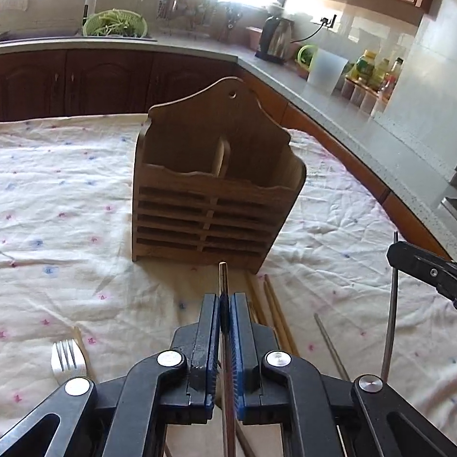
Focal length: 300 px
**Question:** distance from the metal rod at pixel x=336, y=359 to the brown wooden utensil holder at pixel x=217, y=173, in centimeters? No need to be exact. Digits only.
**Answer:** 22

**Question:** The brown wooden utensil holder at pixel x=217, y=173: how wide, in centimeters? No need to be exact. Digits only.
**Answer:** 14

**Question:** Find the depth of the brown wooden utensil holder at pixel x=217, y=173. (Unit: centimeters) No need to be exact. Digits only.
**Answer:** 25

